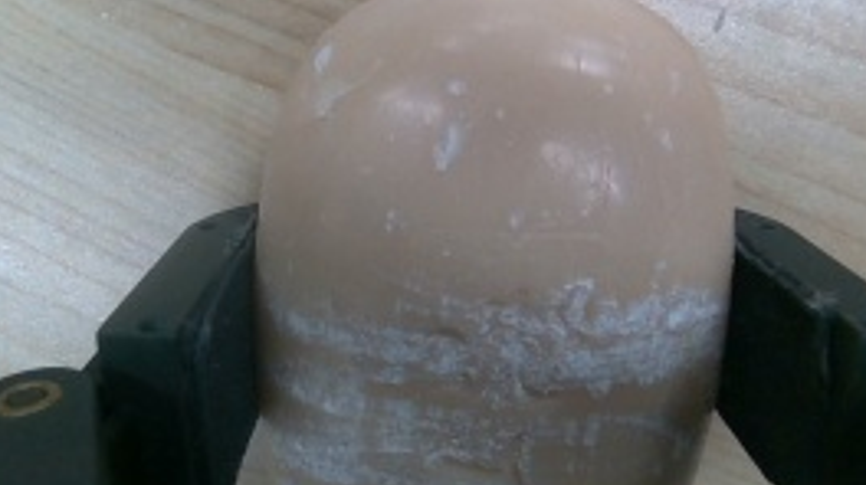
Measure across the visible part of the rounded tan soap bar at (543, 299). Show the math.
Physical size ≈ 5.0 cm
Endpoints: (257, 299), (726, 299)
Size in pixels = 726 - 257 = 469 px
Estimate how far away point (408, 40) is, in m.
0.068
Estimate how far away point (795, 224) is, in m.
0.099
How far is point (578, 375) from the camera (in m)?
0.070
